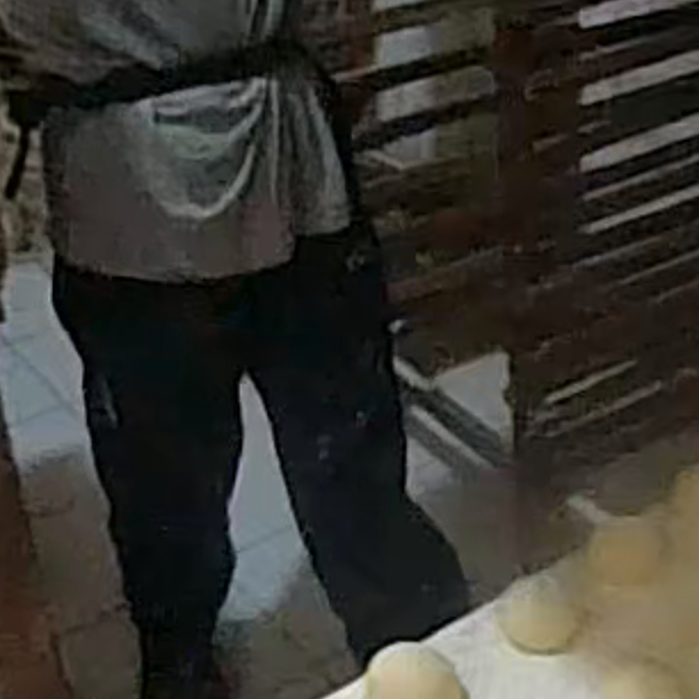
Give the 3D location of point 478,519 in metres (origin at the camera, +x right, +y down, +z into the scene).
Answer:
(0.212, 0.278, 2.280)

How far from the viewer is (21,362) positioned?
1.649 metres

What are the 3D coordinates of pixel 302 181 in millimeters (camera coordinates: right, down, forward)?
(-50, -182, 1506)

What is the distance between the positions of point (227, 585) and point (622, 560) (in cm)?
108.1

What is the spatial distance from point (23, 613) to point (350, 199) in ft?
1.991

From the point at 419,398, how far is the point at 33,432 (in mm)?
791

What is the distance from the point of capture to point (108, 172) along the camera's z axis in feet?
4.849

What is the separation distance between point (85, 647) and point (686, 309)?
3.479 feet

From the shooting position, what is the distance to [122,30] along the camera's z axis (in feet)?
4.655

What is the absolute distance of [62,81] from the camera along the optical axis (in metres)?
1.450

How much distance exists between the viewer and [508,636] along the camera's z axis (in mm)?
889

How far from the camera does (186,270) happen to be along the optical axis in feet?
4.947

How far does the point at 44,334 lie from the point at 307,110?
41.4 centimetres

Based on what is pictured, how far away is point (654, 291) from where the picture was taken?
2.221m

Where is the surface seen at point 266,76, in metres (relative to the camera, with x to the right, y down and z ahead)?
(-0.087, -0.284, 1.443)

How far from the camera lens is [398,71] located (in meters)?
2.792

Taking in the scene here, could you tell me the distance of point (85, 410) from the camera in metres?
1.718
